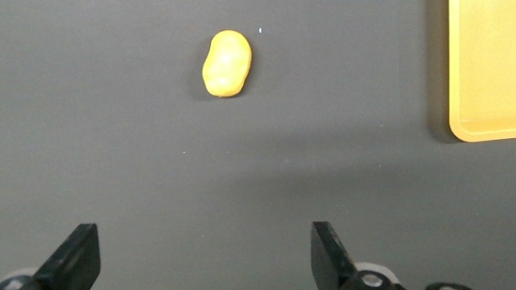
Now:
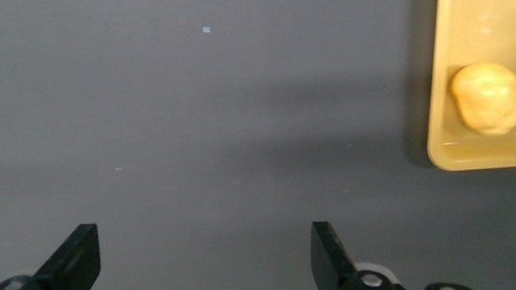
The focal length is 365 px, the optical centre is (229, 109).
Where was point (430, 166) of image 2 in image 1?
[452, 141]
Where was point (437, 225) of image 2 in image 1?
[462, 197]
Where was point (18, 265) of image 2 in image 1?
hidden
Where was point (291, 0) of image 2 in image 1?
[329, 5]
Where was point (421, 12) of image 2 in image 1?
[435, 11]
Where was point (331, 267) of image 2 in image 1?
on the gripper
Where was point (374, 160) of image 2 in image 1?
[404, 139]
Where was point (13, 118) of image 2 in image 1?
[95, 111]
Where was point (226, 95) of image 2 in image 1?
[277, 85]
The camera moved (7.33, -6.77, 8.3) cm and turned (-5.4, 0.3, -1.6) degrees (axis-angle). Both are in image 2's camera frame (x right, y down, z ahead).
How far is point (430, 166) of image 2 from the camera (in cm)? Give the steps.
Match in image 1: (452, 141)
Lens distortion: small
With the camera's turn undone = (452, 141) rotated by (5.4, -0.3, 1.6) degrees = (448, 113)
Shift in y = 113 - 166 = -53 px
Pixels from centre = 113 - 109 = 4 px
Depth = (focal length * move down - pixels from centre * move ahead) / shift = (365 * (-6.77) - 4 * 8.3) / (-53) = (-2471.05 - 33.2) / (-53) = -2504.25 / (-53) = 47.2 cm
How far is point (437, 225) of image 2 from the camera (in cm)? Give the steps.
Match in image 1: (462, 197)
Lens distortion: small
With the camera's turn undone = (462, 197) rotated by (5.4, -0.3, 1.6) degrees = (453, 167)
Shift in y = 167 - 225 = -58 px
Pixels from centre = 167 - 109 = 58 px
Depth = (focal length * move down - pixels from centre * move ahead) / shift = (365 * (-6.77) - 58 * 8.3) / (-58) = (-2471.05 - 481.4) / (-58) = -2952.45 / (-58) = 50.9 cm
